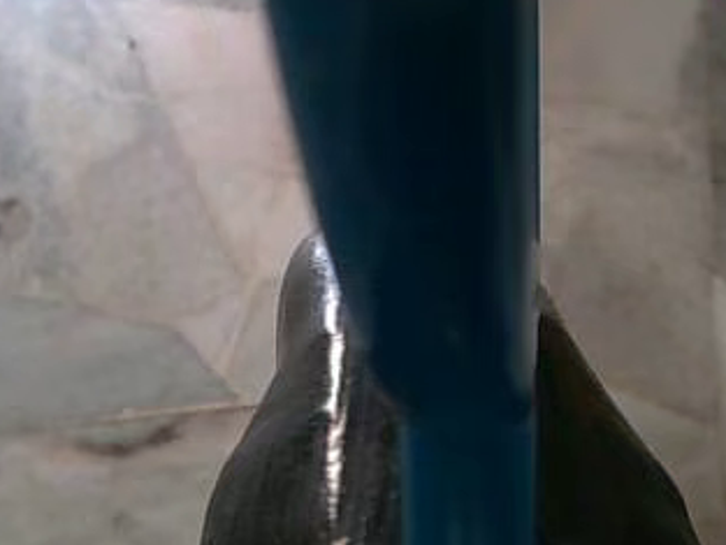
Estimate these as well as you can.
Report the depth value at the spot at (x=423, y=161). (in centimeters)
Around 5.3 cm.
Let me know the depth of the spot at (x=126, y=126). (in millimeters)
Depth: 926 mm.
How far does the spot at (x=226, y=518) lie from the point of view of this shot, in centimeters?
About 7.2 cm.
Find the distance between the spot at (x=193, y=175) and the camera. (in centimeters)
The spot at (x=193, y=175) sits about 90.0 cm away.
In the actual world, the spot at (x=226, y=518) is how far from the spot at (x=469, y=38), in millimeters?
Somewhere around 41 mm.
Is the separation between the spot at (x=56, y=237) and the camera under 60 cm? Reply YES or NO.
NO
